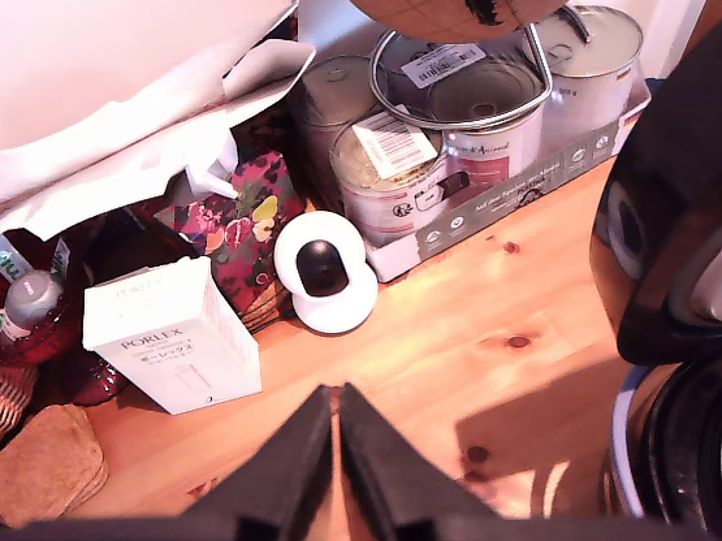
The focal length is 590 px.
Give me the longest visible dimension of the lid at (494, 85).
about 0.091 m
